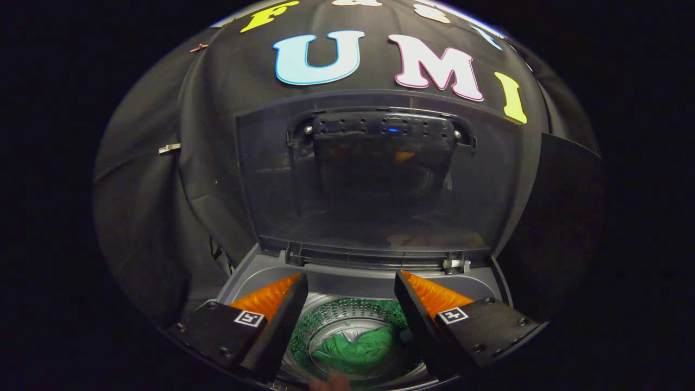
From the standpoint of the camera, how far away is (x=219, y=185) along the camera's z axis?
592 mm

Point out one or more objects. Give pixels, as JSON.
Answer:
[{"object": "metal drum", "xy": [347, 317]}, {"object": "grey top-loading washing machine", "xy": [326, 282]}, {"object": "green garment", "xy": [355, 350]}]

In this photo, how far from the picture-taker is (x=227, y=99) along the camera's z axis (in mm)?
416

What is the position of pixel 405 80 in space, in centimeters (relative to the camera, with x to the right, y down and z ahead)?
(17.2, -44.9, 41.5)

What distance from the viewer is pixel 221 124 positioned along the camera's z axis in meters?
0.47

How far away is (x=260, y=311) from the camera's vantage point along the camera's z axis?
0.253 ft

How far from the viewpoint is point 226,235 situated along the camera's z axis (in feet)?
2.36

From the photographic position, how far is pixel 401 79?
414 mm

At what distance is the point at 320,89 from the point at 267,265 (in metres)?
0.54

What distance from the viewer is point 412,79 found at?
0.41 meters

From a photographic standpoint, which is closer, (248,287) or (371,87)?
(248,287)

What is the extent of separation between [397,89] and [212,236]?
1.10 m

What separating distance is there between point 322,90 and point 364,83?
0.432 feet

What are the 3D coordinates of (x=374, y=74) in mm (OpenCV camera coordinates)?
(71, -458, 410)

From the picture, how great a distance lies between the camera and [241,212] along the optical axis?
65.3 cm

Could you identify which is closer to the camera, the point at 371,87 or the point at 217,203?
the point at 371,87

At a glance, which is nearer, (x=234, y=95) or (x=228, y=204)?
(x=234, y=95)

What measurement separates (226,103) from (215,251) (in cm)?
88.9
